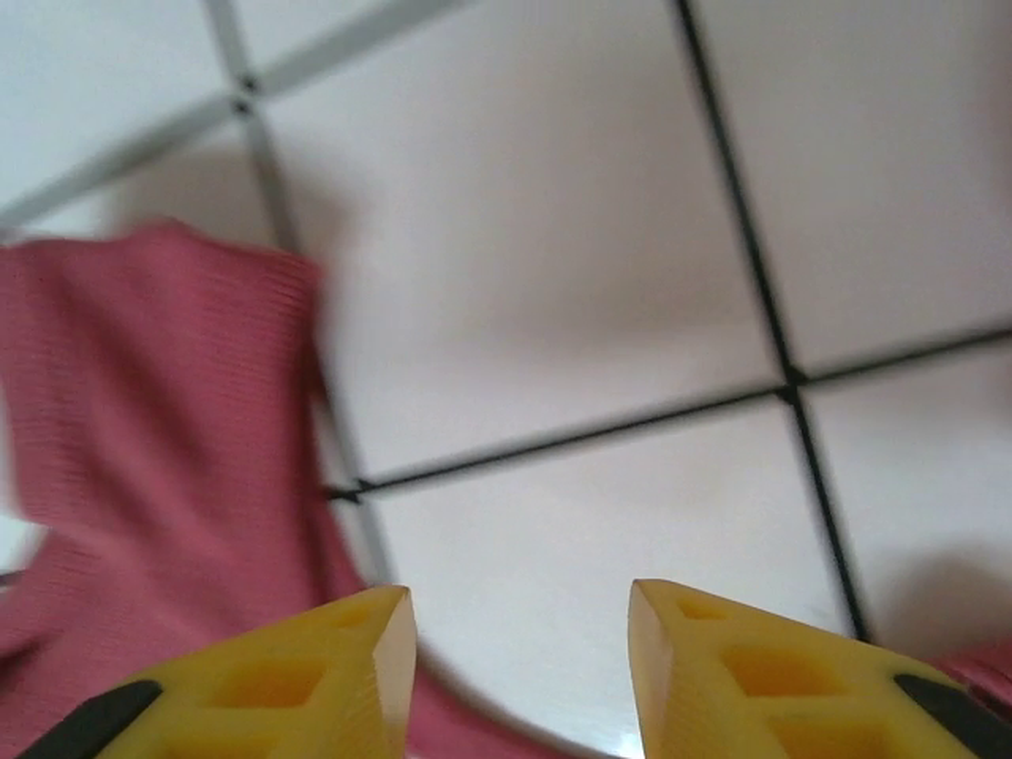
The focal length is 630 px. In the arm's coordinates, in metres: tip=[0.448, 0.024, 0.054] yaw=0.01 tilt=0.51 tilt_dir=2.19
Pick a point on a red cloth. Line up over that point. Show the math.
Red cloth: at (155, 347)
Going straight down, the gripper lands at: (580, 532)
Error right in the image ~ -0.101 m
Error up in the image ~ 0.042 m
Image right, in the arm's axes = (cos(yaw), sin(yaw)) = (cos(0.01), sin(0.01)) = (1.000, 0.010)
Image up, in the arm's axes = (-sin(yaw), cos(yaw)) = (-0.010, 1.000)
Move = error right * image right + error up * image up = -0.101 * (1.000, 0.010) + 0.042 * (-0.010, 1.000) = (-0.101, 0.041) m
New position = tip + move = (0.448, 0.024) + (-0.101, 0.041) = (0.347, 0.065) m
Length of the move = sqrt((-0.101)**2 + 0.041**2) = 0.109 m
Lined up before moving (within 0.02 m)? 0.109 >= 0.02, so no
